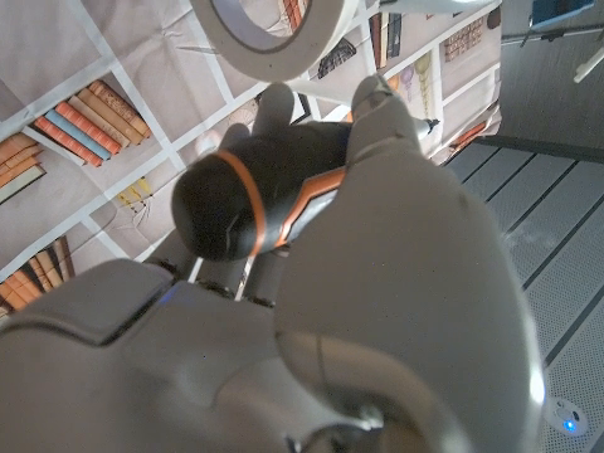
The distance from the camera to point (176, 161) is 542 millimeters.
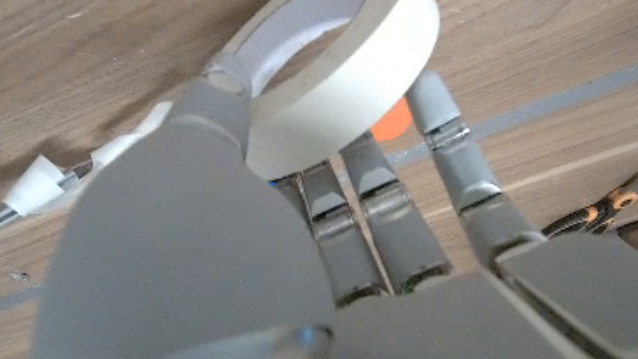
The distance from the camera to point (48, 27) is 196 millimeters.
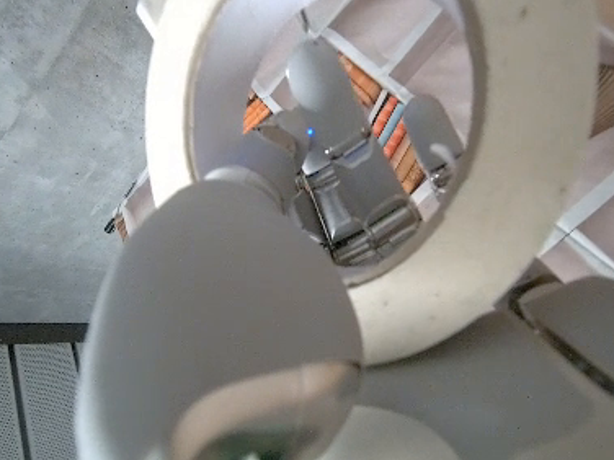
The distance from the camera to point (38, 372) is 1228 millimeters.
